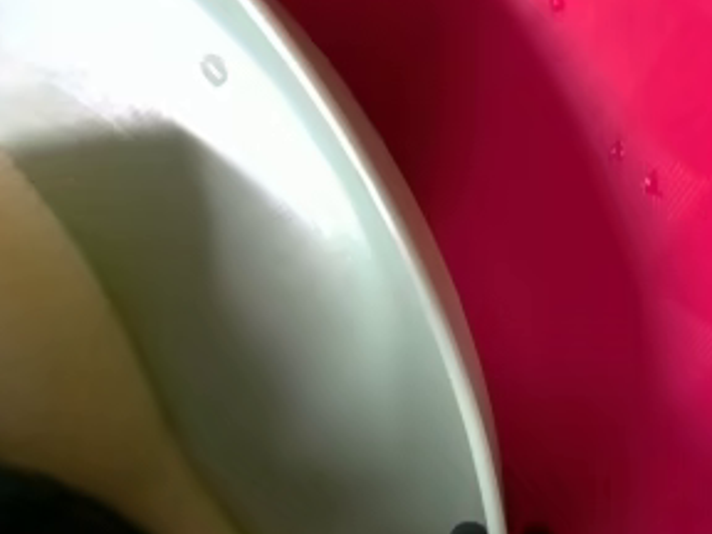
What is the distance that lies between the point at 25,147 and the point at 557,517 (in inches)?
3.31

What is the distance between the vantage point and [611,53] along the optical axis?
7.7 centimetres

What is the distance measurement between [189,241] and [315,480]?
3.5 centimetres

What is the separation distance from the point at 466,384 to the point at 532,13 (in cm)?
4.0

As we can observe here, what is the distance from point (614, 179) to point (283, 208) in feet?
0.127

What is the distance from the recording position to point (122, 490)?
111 millimetres

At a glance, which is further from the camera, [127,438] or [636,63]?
[127,438]

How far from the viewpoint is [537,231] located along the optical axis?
8.6cm

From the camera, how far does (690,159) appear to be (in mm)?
76

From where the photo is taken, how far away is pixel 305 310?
0.100 metres

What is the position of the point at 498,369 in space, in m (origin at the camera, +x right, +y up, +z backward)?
(0.017, -0.012, -0.094)

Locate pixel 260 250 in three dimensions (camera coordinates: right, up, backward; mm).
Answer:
(-11, 2, -101)

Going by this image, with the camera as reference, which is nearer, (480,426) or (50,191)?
(480,426)

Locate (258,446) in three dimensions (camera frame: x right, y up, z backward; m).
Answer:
(-0.012, -0.024, -0.110)

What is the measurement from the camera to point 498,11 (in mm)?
81

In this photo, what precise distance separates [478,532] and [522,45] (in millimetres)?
52

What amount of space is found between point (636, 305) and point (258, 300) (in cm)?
4.6

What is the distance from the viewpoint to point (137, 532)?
0.365 feet

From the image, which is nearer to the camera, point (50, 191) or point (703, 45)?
point (703, 45)

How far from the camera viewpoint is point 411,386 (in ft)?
0.312

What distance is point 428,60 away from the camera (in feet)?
0.285
